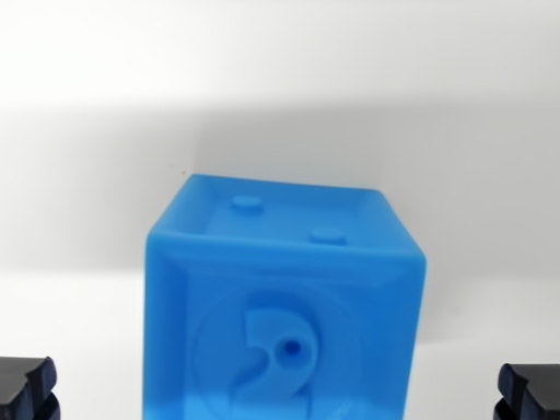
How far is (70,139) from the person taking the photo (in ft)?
0.501

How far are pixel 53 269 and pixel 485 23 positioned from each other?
0.136 m

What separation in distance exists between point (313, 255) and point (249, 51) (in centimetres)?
6.5

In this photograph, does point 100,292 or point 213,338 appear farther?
point 100,292

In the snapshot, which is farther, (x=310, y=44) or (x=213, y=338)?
(x=310, y=44)

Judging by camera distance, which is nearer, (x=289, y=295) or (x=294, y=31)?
(x=289, y=295)

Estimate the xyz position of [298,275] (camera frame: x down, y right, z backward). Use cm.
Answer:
(1.3, 0.4, -10.8)

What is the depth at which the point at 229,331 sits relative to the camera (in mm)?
111

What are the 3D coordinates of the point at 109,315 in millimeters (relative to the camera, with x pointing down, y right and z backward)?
(32, -51, -166)

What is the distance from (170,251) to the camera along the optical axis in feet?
0.346

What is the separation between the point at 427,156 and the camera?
0.497ft

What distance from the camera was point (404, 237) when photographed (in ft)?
0.382

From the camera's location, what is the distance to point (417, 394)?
0.555ft

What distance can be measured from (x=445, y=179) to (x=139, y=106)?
0.085m

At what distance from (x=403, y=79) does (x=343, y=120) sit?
0.019 metres

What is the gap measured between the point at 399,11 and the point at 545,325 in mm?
99

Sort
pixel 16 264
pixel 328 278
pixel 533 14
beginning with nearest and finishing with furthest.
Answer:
pixel 328 278, pixel 533 14, pixel 16 264

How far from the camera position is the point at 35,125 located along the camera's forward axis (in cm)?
15.2

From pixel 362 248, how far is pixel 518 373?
0.036 meters

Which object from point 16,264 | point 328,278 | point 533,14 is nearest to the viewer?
point 328,278

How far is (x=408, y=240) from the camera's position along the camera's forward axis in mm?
116

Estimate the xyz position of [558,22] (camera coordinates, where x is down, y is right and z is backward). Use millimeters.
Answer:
(-48, 71, -142)

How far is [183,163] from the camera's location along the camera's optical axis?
0.154 metres
